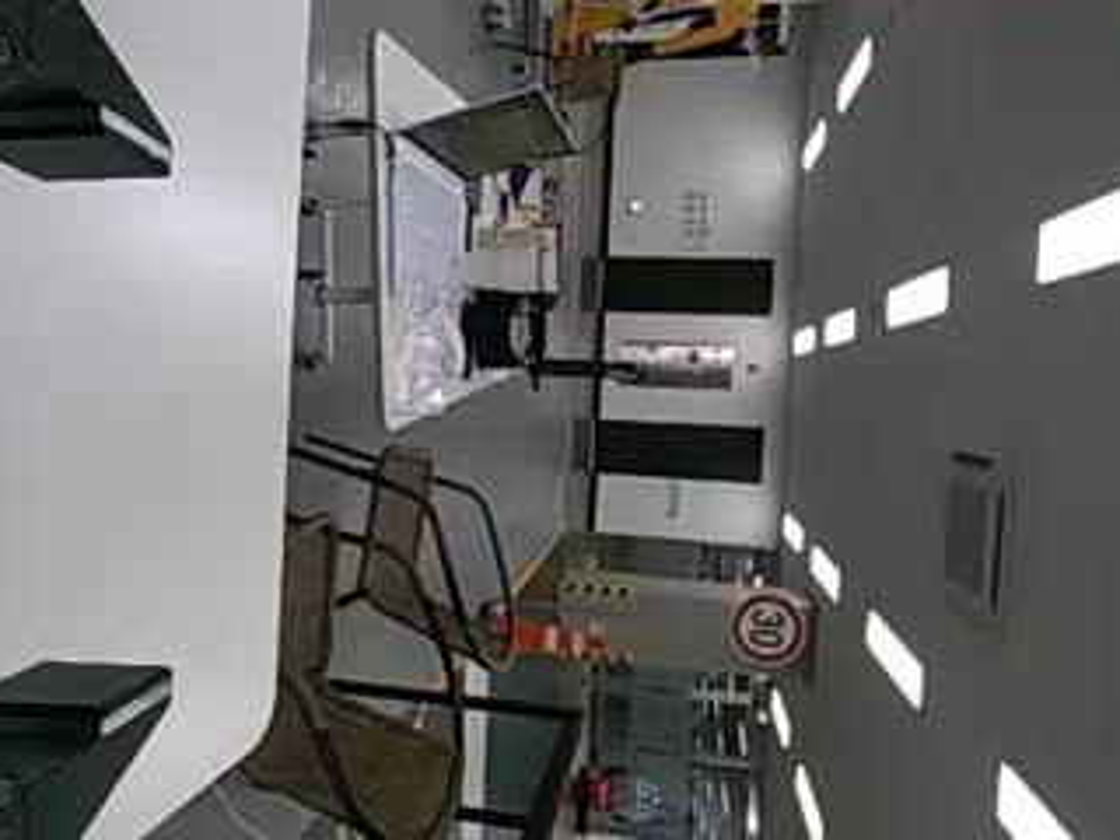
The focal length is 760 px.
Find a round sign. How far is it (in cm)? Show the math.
Pixel: (771, 631)
Edge pixels: (733, 630), (806, 630)
Span in the image = 806 - 733 = 73 px
True span ≈ 44.4 cm
Distance = focal length * true span / span in the image = 760 * 44.4 / 73 = 462.2 cm
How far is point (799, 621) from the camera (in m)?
4.627
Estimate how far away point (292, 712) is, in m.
1.420
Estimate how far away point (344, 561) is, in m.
2.779
